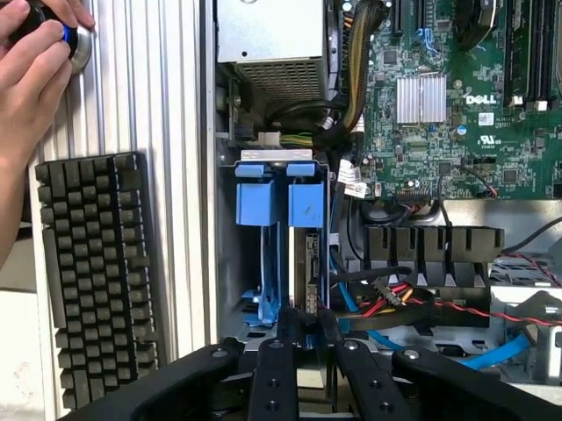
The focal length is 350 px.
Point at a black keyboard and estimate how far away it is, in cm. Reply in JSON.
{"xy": [98, 241], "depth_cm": 37.3}
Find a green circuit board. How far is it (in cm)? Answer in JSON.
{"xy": [510, 144], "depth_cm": 31.9}
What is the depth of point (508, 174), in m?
0.321
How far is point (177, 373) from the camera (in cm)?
9.0
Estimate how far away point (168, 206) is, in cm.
39.8
